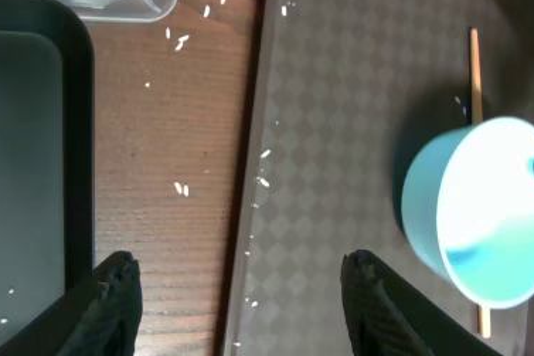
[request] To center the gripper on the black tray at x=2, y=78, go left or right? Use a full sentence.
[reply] With the gripper as reference, the black tray sits to the left.
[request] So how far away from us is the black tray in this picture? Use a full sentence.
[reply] The range from the camera to the black tray is 219 mm.
